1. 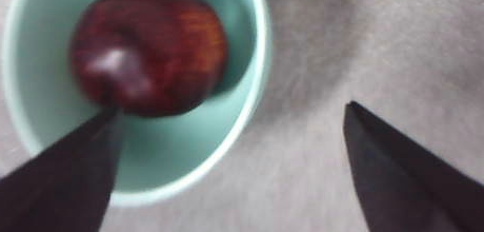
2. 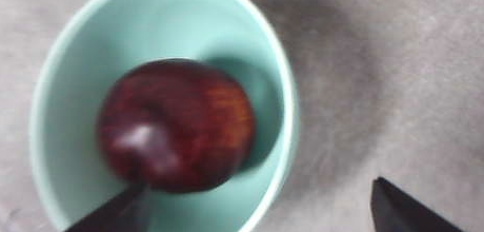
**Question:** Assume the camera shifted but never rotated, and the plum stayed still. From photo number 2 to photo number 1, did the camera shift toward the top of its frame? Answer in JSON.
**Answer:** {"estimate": "no"}

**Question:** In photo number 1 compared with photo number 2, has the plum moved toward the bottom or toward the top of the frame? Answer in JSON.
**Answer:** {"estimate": "toward the top"}

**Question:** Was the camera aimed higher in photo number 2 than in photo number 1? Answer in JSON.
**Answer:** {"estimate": "yes"}

